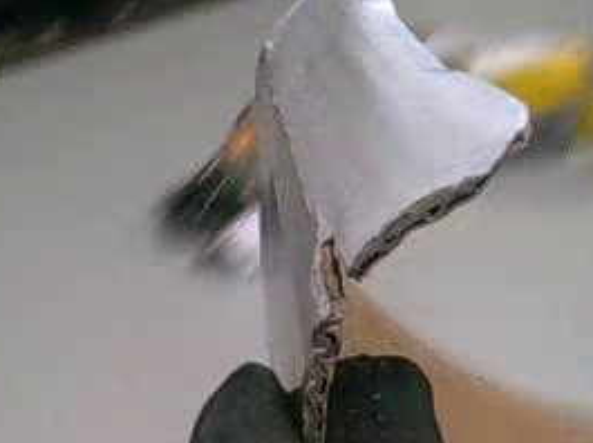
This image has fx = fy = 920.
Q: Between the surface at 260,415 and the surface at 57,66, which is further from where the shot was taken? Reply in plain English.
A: I'd go with the surface at 57,66.
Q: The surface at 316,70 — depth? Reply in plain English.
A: Its depth is about 0.112m.
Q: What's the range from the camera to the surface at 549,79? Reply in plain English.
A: The depth is 0.511m.
